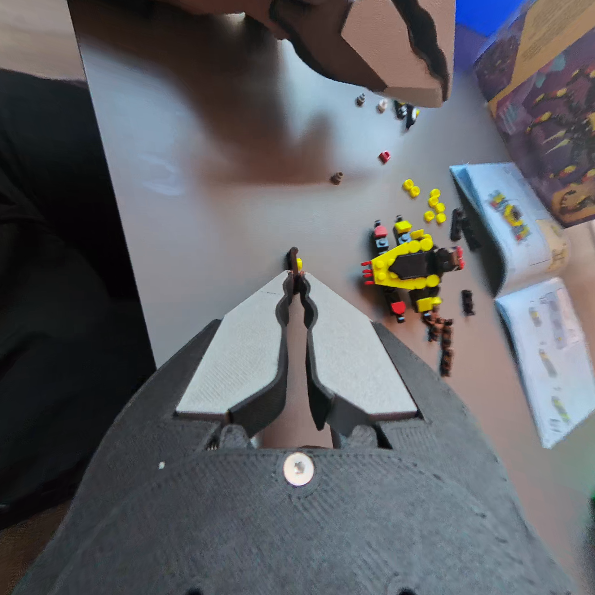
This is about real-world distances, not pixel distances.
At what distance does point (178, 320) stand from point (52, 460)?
7.88 inches

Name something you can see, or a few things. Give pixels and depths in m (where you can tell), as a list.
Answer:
- black jointed leg (447, 337): 0.193 m
- yellow stud (300, 265)

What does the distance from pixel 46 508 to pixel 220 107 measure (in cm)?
37.9

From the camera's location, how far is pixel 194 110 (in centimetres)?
15.9

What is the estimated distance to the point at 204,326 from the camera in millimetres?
139

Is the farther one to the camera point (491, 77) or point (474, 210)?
point (491, 77)

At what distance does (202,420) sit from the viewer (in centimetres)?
6.3

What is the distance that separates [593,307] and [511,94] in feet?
0.813

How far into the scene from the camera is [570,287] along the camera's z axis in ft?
0.893

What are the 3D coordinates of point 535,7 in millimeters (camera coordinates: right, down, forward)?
(210, -256, 220)

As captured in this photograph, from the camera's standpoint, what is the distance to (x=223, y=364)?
3.04 inches

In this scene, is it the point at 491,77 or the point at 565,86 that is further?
the point at 491,77

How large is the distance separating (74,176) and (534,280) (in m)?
0.483

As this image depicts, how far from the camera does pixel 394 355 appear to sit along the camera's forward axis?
0.081 metres

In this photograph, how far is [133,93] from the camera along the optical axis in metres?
0.148

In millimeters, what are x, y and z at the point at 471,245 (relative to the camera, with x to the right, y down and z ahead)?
(156, -46, 223)

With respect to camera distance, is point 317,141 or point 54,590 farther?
point 317,141

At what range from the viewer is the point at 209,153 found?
0.517ft
